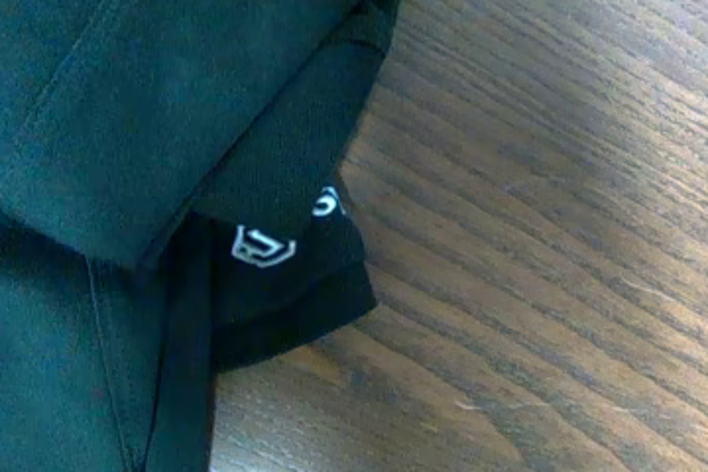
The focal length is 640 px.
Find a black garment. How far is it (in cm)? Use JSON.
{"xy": [59, 140], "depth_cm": 14.8}
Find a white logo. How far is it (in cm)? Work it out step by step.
Location: (260, 250)
Edges: (235, 241), (288, 257)
Apparent size = √((288 - 235)² + (257 - 241)²) = 55 px
True size ≈ 1.5 cm
Distance from the camera = focal length · true size / apparent size = 640 · 1.5 / 55 = 17.5 cm
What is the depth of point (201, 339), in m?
0.170
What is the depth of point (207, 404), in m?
0.184
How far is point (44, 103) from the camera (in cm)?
14.8
